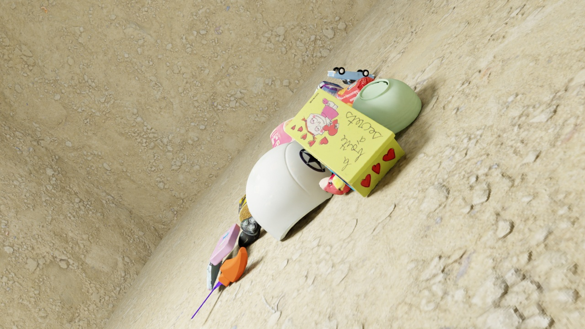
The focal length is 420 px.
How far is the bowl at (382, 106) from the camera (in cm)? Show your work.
Edge pixels: (364, 86), (416, 118)
Real size: about 12.8 cm
Apparent size = sqrt((416 - 364)^2 + (118 - 86)^2) = 61 px
Distance = focal length * real size / apparent size = 420 * 12.8 / 61 = 88.1 cm
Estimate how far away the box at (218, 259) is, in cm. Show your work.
Edge pixels: (238, 225), (206, 286)
Real size: about 19.7 cm
Apparent size = sqrt((238 - 206)^2 + (286 - 225)^2) = 69 px
Distance = focal length * real size / apparent size = 420 * 19.7 / 69 = 119.9 cm
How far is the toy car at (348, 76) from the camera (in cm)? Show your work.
Edge pixels: (327, 73), (374, 78)
Real size: about 15.3 cm
Apparent size = sqrt((374 - 327)^2 + (78 - 73)^2) = 47 px
Distance = focal length * real size / apparent size = 420 * 15.3 / 47 = 136.7 cm
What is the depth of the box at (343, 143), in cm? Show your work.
Edge pixels: (305, 103), (387, 172)
Real size: about 20.8 cm
Apparent size = sqrt((387 - 305)^2 + (172 - 103)^2) = 107 px
Distance = focal length * real size / apparent size = 420 * 20.8 / 107 = 81.6 cm
